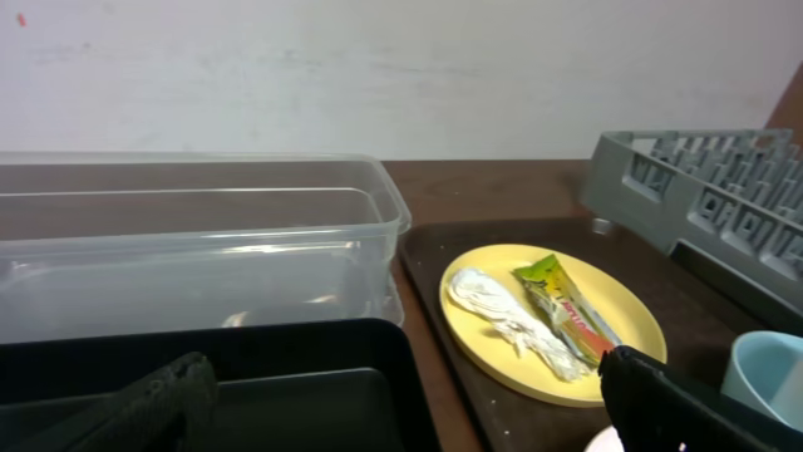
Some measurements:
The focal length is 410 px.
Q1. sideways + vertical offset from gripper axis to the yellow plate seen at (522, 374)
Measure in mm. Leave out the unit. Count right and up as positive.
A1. 88, -160

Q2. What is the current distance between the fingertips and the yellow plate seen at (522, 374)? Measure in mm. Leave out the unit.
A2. 238

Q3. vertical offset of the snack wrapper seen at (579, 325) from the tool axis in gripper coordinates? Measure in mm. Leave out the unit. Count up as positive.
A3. -155

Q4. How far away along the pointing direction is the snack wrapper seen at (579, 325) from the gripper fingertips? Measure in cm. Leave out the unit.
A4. 20.2

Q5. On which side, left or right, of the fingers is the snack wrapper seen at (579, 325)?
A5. right

